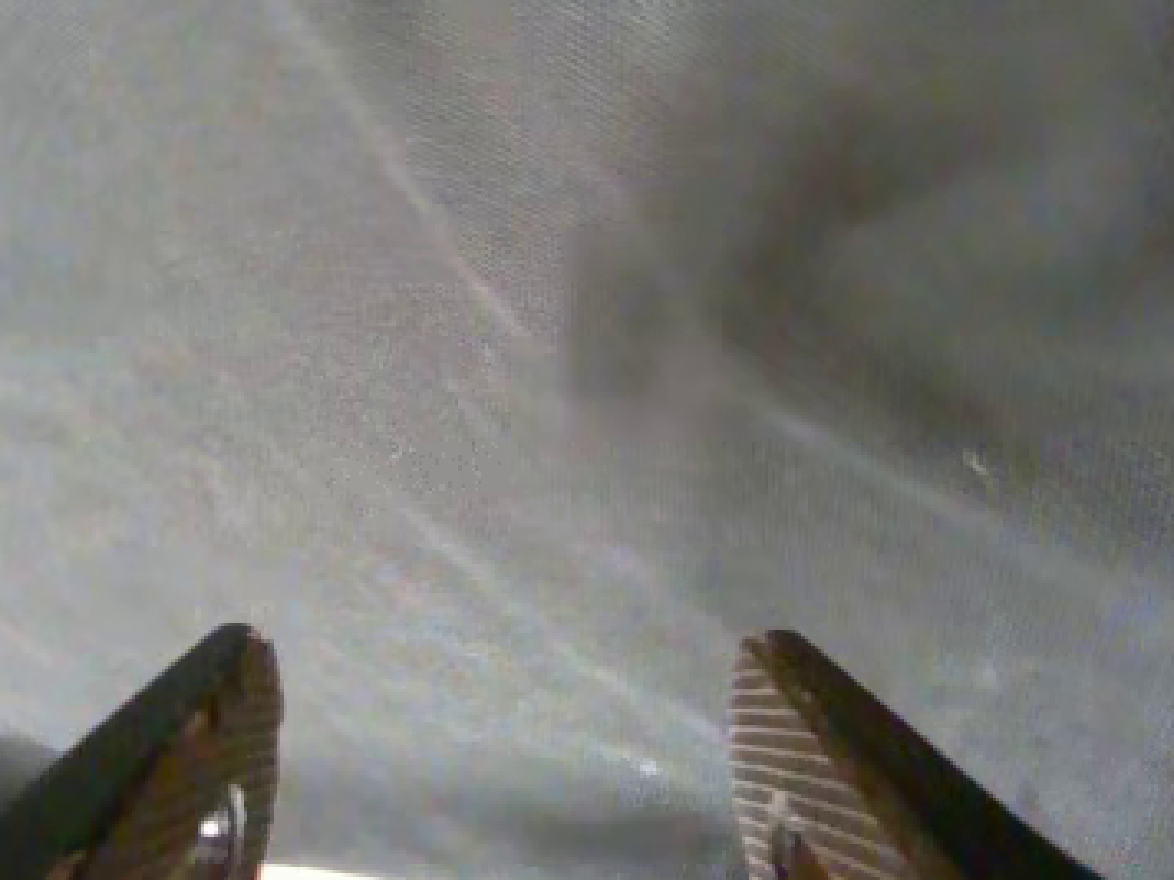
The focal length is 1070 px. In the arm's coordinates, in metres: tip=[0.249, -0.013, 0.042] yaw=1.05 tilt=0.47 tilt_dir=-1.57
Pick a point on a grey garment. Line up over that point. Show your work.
Grey garment: at (516, 196)
Going straight down, the gripper lands at: (674, 337)
Error right in the picture ≈ -0.021 m
Error up in the picture ≈ 0.015 m
Picture right, in the arm's axes = (cos(yaw), sin(yaw)) = (cos(1.05), sin(1.05)) = (0.498, 0.867)
Picture up, in the arm's axes = (-sin(yaw), cos(yaw)) = (-0.867, 0.498)
Move = error right × picture right + error up × picture up = -0.021 × (0.498, 0.867) + 0.015 × (-0.867, 0.498) = (-0.023, -0.011) m
Goal = tip + move = (0.249, -0.013) + (-0.023, -0.011) = (0.226, -0.024) m
Distance to move = √((-0.023)² + (-0.011)²) = 0.025 m
Lined up to begin with (within 0.02 m)? 0.025 ≥ 0.02, so no
